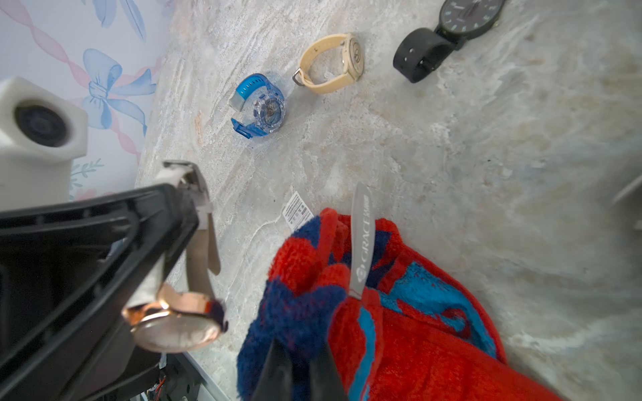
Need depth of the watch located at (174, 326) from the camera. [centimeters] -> 7.4 centimeters.
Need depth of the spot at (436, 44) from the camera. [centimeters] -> 16.1 centimeters.
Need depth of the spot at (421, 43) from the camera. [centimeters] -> 16.1 centimeters.
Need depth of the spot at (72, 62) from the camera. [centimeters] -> 43.2 centimeters.
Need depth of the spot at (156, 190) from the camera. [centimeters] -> 7.4 centimeters.
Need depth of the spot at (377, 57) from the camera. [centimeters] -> 21.5 centimeters.
